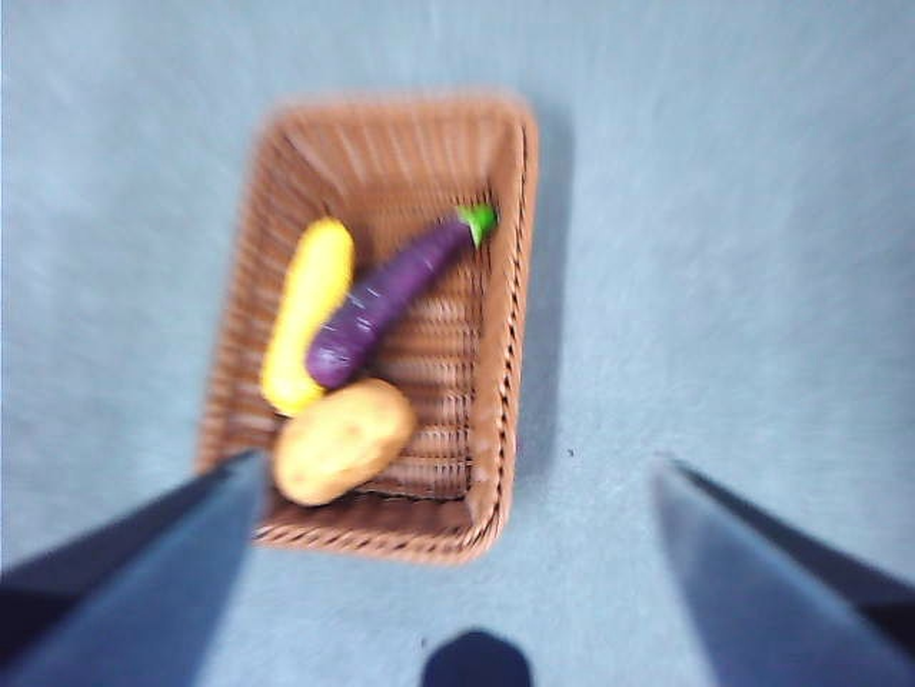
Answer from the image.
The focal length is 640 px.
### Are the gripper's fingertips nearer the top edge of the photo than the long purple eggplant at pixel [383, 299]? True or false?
false

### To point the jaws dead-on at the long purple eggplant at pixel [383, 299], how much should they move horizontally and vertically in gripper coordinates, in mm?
left by 50 mm, then down by 43 mm

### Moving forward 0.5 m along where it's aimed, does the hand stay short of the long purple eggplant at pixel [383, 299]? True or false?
false

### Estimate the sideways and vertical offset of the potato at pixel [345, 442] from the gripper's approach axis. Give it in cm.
left by 7.0 cm, then down by 11.4 cm

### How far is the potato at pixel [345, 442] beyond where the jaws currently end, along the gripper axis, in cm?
roughly 20.5 cm

